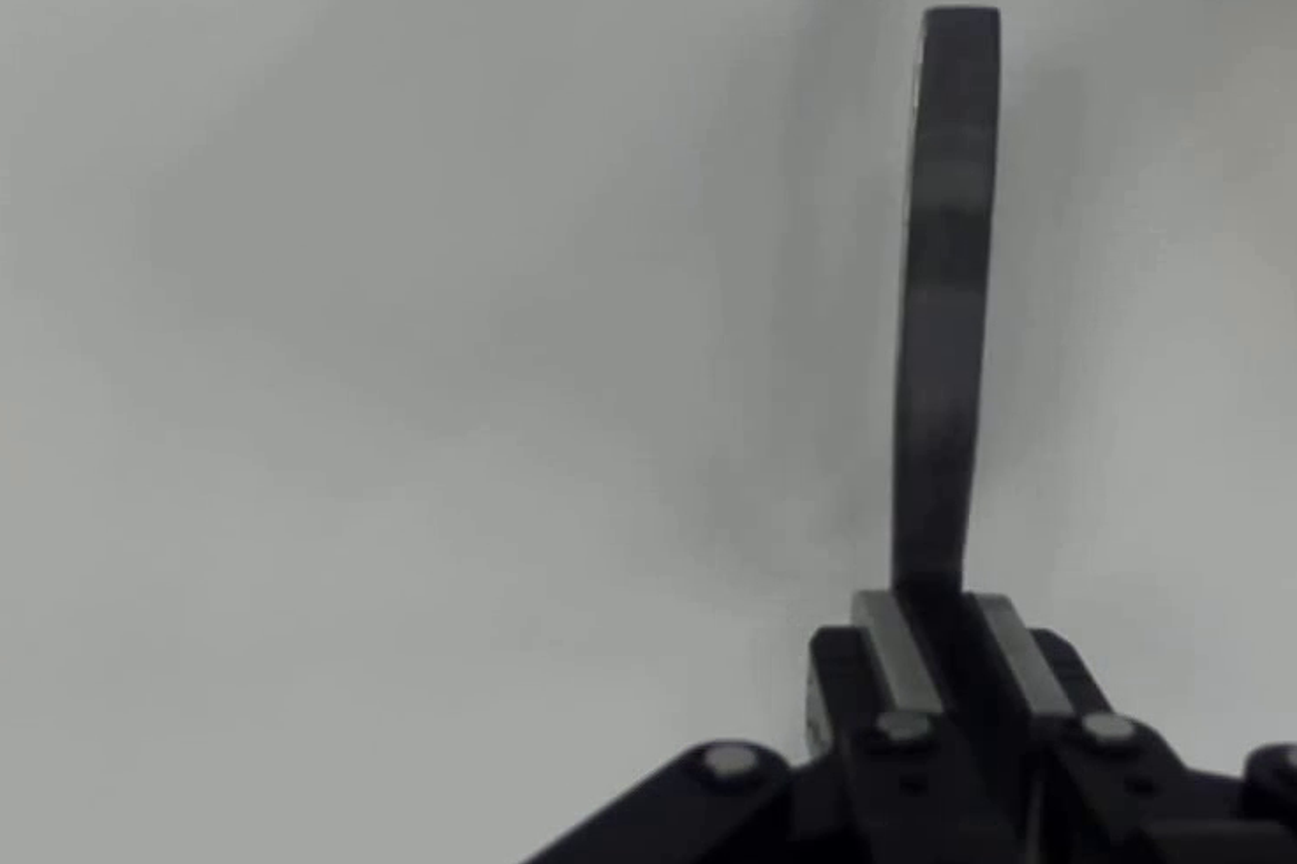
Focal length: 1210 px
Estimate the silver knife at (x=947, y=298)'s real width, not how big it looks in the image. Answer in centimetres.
1.1
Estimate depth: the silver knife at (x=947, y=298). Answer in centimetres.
15.8
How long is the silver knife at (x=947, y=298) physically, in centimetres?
7.7
